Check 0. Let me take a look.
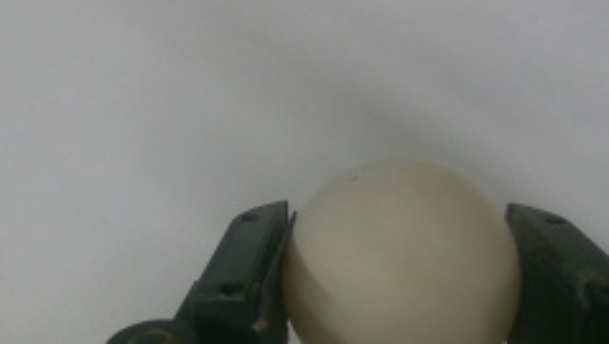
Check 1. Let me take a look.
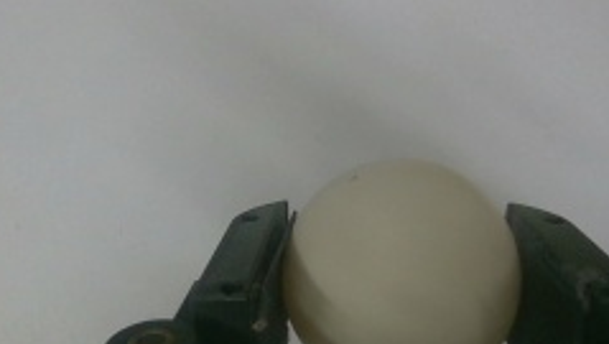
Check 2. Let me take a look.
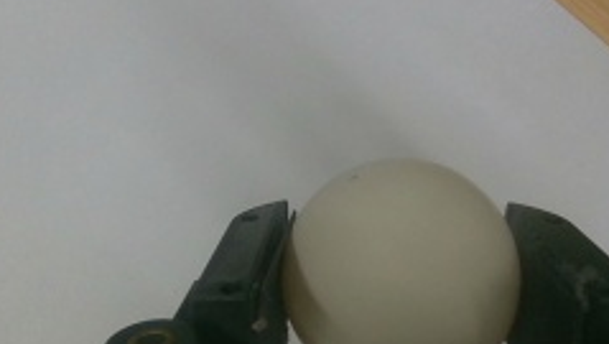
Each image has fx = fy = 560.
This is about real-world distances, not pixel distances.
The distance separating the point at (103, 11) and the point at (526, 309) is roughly 250 millimetres.
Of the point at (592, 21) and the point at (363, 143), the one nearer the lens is the point at (363, 143).
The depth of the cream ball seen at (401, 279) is 82 millimetres.
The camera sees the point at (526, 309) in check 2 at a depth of 85 millimetres.
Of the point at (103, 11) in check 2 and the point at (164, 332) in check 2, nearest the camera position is the point at (164, 332) in check 2.
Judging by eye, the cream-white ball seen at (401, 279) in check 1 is 81 millimetres from the camera.
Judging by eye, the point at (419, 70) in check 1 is 228 millimetres from the camera.
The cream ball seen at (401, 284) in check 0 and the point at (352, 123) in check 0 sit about 122 millimetres from each other.
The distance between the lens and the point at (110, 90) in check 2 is 261 millimetres.
